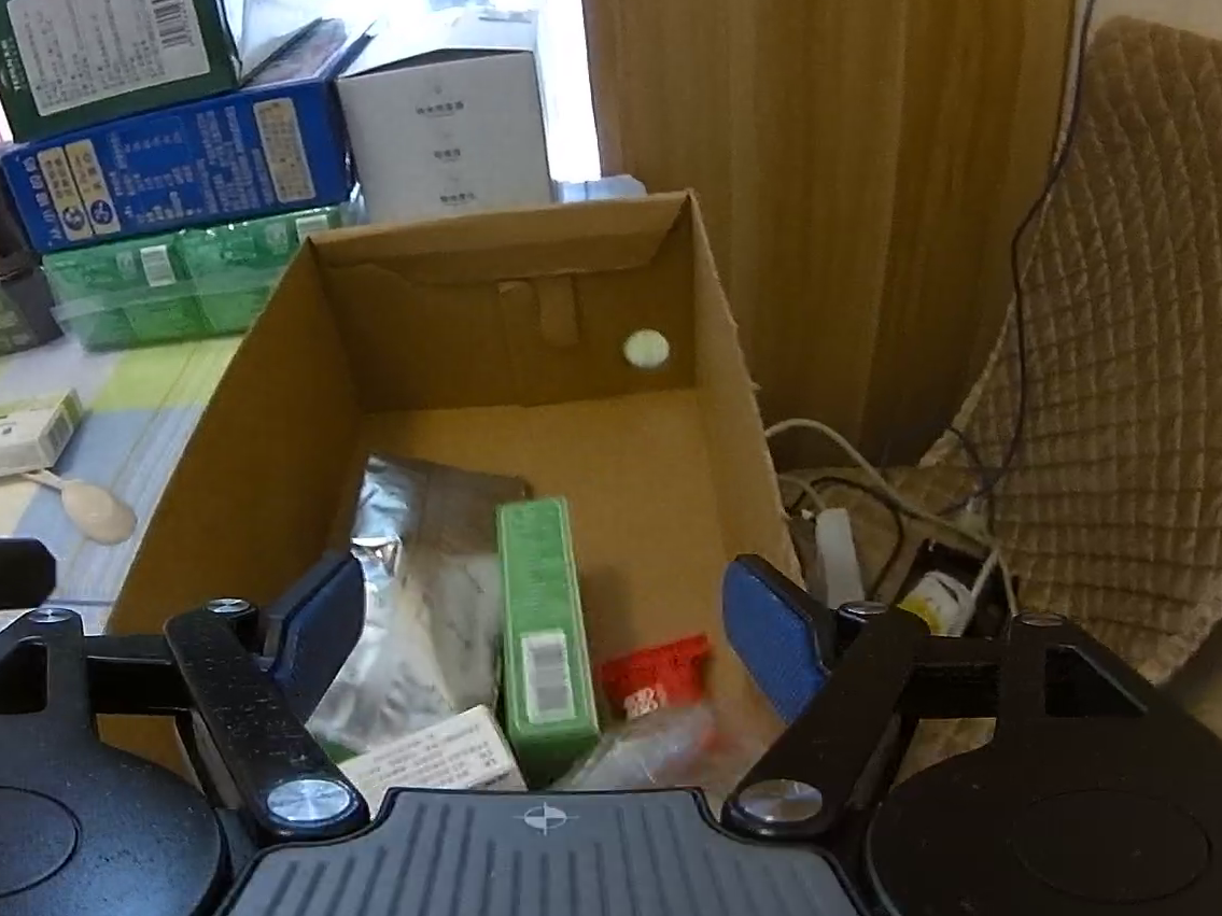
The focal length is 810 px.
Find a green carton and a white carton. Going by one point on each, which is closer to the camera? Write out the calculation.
Green carton: pixel (548, 677), depth: about 27.6 cm
White carton: pixel (440, 99), depth: about 50.2 cm
Comparison: 27.6 < 50.2
Answer: green carton
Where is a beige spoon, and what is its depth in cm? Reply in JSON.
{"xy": [100, 517], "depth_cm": 43.7}
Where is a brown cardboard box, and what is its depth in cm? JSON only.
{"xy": [465, 342], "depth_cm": 46.0}
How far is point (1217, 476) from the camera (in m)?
0.426
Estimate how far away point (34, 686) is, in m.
0.073
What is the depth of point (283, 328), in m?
0.387
